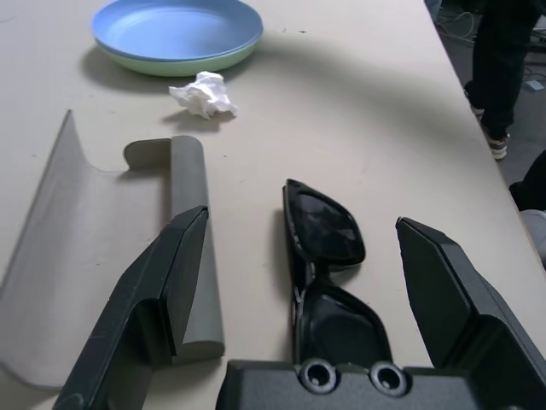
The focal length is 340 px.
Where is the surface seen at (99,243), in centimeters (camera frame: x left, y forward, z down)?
(11.0, 21.1, 2.3)

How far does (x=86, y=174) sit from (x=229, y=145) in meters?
0.11

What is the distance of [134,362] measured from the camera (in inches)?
2.99

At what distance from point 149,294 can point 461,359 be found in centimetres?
8.0

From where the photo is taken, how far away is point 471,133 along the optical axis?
1.018 ft

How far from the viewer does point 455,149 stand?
11.55 inches

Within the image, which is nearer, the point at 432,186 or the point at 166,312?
the point at 166,312

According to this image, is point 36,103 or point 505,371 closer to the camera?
point 505,371

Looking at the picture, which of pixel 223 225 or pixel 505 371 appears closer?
pixel 505 371

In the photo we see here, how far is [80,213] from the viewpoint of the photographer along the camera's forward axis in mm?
219

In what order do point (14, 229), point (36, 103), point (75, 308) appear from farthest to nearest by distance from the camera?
point (36, 103) > point (14, 229) > point (75, 308)

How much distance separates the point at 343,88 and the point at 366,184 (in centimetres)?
14.9

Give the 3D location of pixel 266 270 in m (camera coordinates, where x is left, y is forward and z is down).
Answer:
(0.004, 0.203, 0.038)

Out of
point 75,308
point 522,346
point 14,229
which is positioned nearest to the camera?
point 522,346

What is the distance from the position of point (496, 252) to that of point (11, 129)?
394mm

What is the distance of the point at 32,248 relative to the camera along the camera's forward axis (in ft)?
0.50

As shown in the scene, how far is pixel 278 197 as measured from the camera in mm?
245

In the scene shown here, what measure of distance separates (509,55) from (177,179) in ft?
5.09

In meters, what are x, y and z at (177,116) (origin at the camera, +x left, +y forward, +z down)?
(0.089, 0.313, -0.085)

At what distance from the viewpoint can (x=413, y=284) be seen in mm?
110

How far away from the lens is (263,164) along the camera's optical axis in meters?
0.27

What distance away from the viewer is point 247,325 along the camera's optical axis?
18.0 cm

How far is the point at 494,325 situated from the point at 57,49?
0.50m
